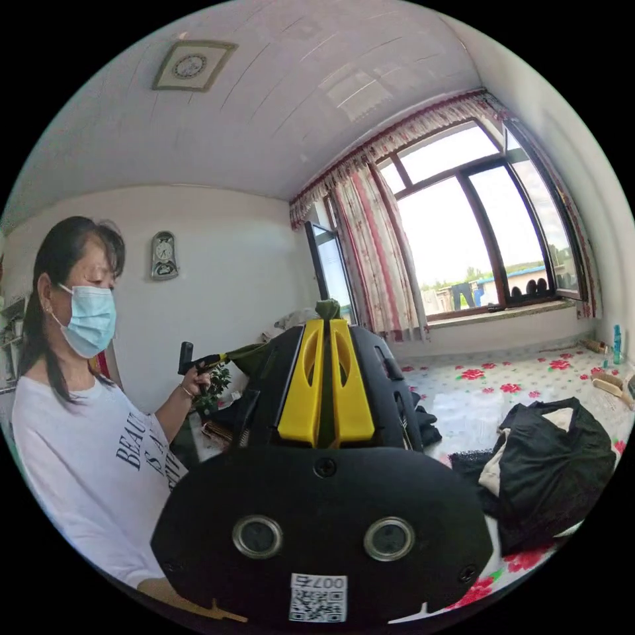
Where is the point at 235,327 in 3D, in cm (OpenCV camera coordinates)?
(-110.5, 3.6, 233.8)

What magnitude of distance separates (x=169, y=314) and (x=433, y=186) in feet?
12.403

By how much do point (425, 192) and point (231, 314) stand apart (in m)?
3.132

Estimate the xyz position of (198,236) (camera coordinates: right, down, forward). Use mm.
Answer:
(-1667, -1223, 2082)

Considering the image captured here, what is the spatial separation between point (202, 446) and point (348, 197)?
11.584 ft

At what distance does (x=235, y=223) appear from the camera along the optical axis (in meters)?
2.427

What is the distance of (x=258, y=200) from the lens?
8.835 ft

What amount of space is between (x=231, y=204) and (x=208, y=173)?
0.634m

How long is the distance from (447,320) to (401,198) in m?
1.789

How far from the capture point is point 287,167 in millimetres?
2203

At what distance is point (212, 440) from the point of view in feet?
4.306

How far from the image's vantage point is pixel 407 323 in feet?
7.391

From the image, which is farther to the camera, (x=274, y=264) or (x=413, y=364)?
(x=274, y=264)

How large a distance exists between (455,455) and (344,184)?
3335 mm

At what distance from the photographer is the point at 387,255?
2.260 meters

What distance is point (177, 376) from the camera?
70.97 inches

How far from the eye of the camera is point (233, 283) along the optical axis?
2.371 metres

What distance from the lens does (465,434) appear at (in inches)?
31.60

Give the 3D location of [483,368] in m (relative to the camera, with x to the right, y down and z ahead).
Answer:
(1.677, 0.437, 1.424)

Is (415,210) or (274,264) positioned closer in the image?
(415,210)
